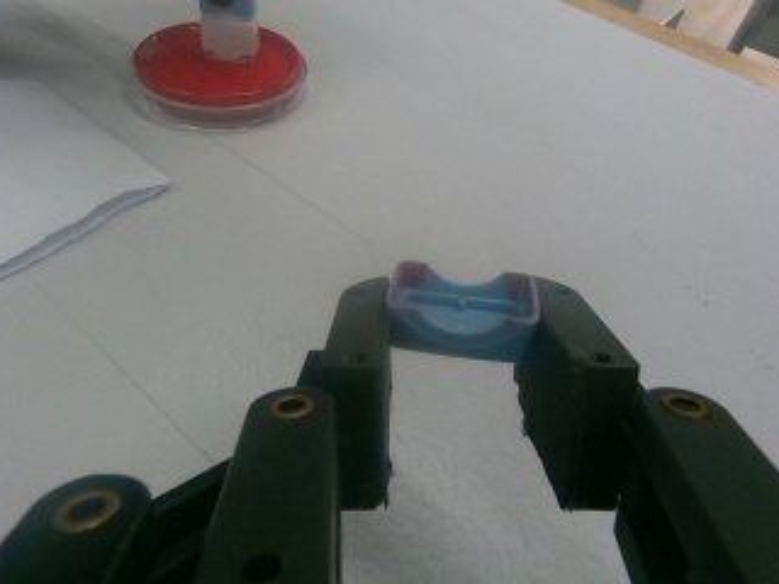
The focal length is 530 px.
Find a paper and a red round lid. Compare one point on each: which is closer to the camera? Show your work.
Paper: pixel (13, 176), depth ≈ 19.1 cm
Red round lid: pixel (195, 79), depth ≈ 23.5 cm
Compare the depths: 19.1 < 23.5
Closer to the camera: paper
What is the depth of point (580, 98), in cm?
29.6
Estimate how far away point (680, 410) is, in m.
0.063
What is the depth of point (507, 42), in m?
0.330
